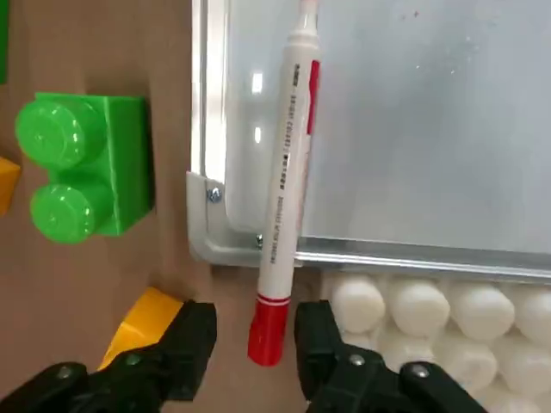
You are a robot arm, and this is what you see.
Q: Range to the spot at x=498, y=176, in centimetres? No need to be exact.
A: 15 cm
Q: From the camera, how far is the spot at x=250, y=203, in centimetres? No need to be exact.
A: 16 cm
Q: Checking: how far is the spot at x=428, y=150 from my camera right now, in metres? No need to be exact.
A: 0.15 m
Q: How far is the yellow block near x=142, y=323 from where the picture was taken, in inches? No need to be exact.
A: 7 in
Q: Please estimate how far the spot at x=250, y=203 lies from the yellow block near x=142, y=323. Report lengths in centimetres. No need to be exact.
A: 9 cm
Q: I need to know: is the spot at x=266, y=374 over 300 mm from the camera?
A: no
